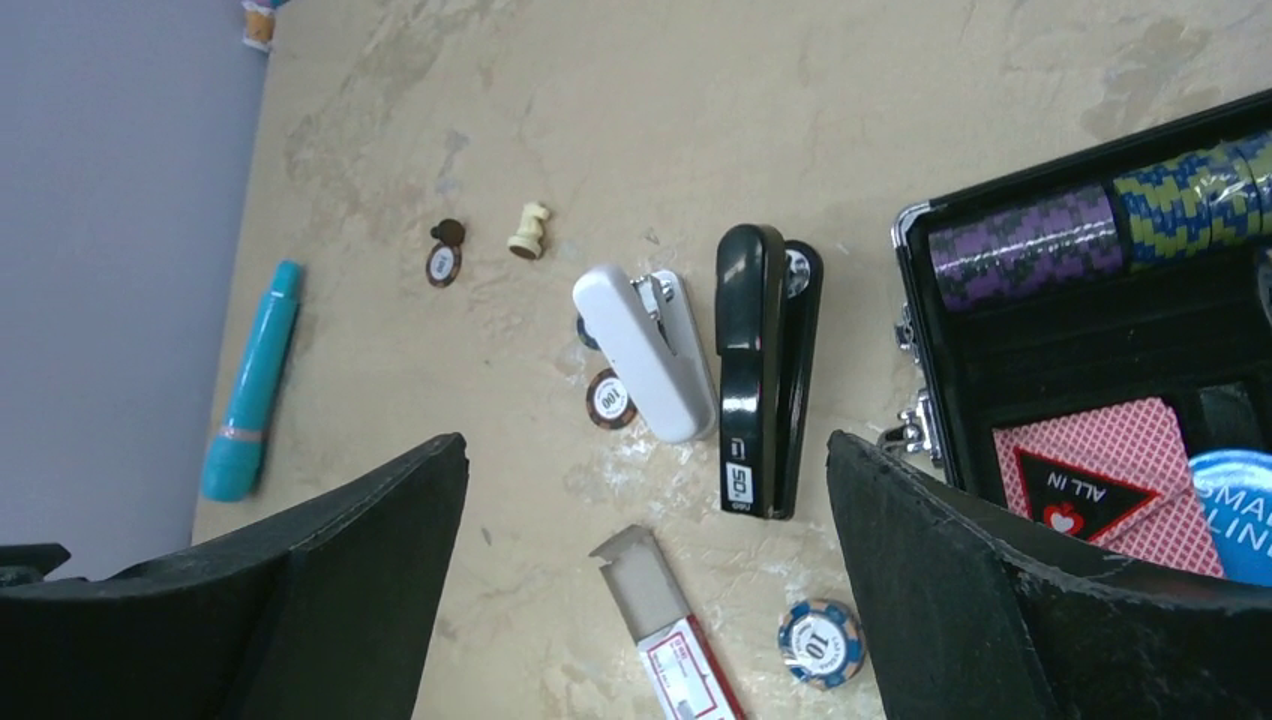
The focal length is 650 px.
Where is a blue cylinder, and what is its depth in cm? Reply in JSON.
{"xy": [231, 464], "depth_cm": 60.1}
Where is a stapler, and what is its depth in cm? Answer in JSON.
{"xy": [765, 266], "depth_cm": 30.5}
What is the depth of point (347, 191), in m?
0.624
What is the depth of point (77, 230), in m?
0.656
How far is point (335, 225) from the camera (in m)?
0.625
